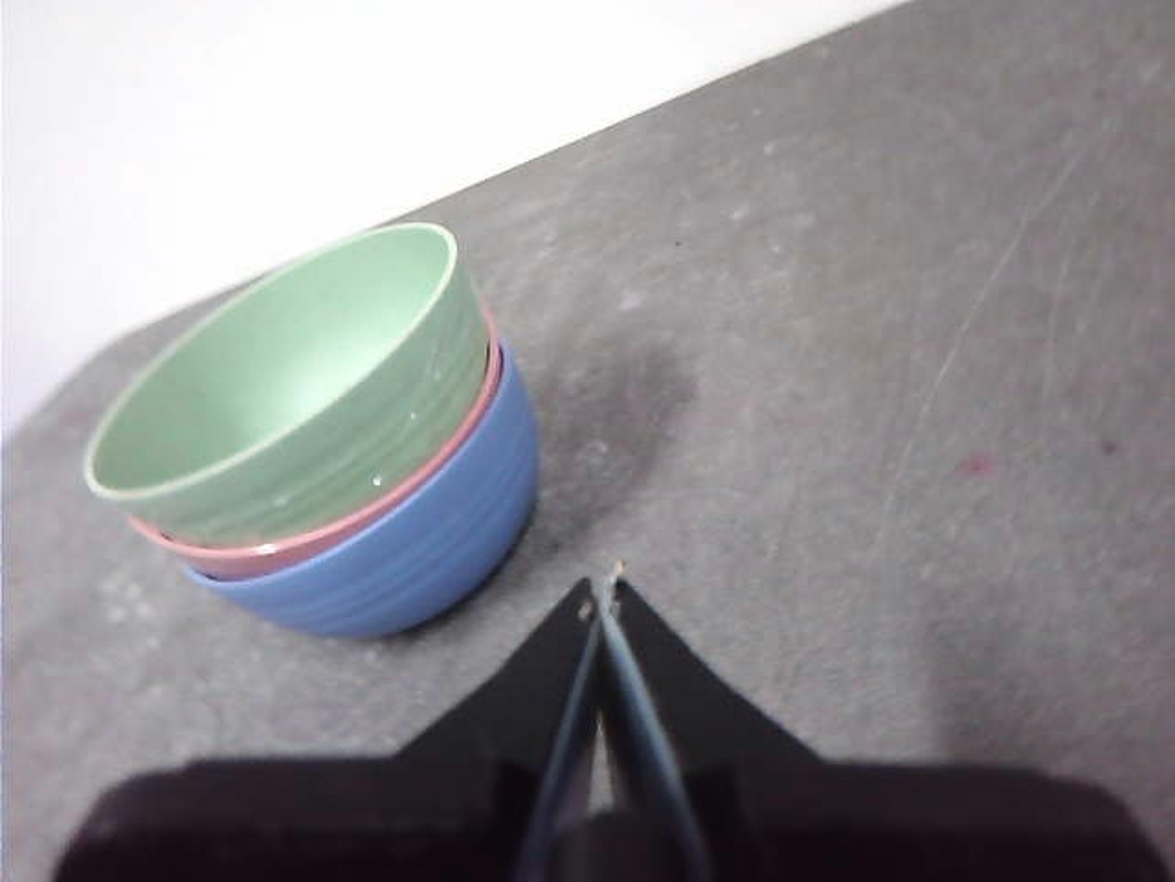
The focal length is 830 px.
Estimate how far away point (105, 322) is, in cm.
100.1
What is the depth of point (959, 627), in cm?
23.1
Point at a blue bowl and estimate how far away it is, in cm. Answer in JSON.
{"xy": [406, 568], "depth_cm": 28.4}
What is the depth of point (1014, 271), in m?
0.335
